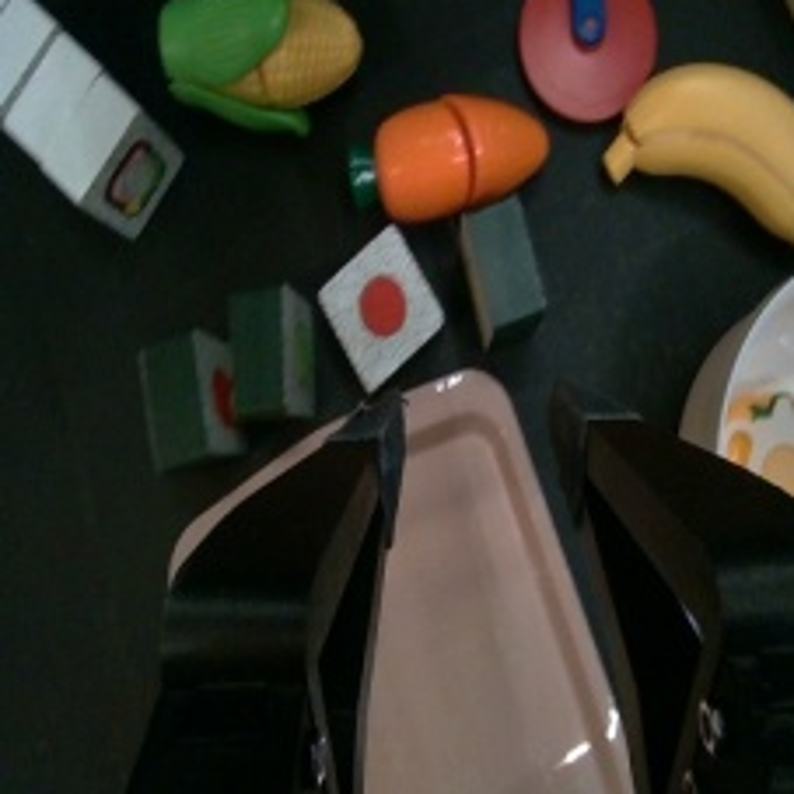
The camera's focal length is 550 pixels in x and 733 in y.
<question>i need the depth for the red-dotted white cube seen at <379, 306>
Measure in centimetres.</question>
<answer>That's 21.7 cm.</answer>
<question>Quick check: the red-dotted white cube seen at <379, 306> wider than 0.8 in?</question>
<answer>Yes.</answer>
